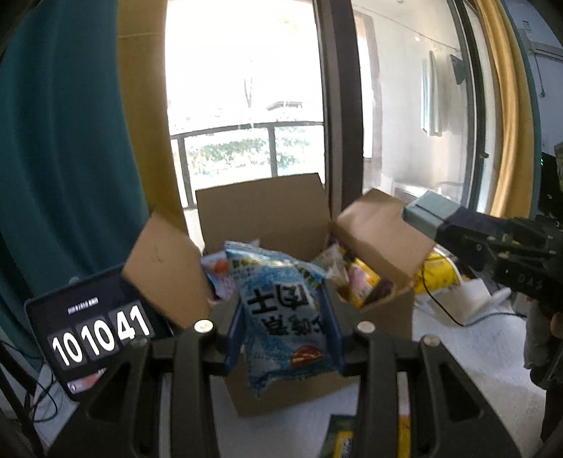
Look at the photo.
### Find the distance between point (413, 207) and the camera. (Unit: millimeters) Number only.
200

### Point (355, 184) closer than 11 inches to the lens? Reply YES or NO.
NO

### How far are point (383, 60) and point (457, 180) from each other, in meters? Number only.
1.416

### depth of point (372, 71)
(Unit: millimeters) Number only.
1653

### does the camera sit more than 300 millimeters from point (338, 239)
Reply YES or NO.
YES

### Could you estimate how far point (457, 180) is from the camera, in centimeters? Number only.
154.7

